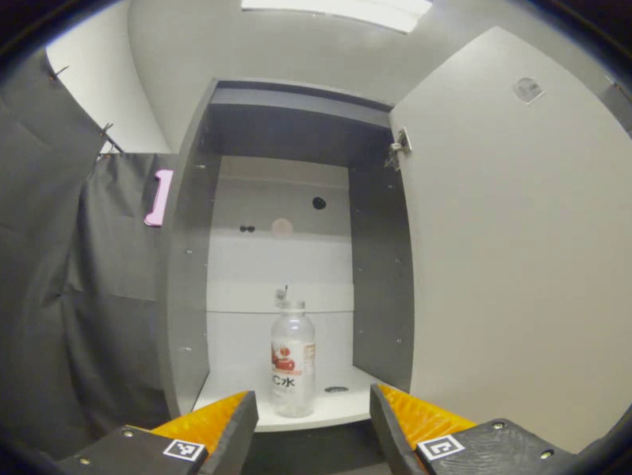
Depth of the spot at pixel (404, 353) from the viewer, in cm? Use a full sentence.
The depth of the spot at pixel (404, 353) is 38.7 centimetres.

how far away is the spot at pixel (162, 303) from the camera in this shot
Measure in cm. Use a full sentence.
From where the picture was taken, the spot at pixel (162, 303) is about 25.2 centimetres away.

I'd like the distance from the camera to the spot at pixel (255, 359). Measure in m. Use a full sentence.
The distance between the lens and the spot at pixel (255, 359) is 0.535 metres.

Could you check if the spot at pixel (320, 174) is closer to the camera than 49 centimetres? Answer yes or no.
No

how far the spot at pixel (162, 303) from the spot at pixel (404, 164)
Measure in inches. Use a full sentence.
Between the spot at pixel (162, 303) and the spot at pixel (404, 164), the distance is 18.0 inches.

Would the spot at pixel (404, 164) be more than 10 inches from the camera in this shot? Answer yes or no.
Yes

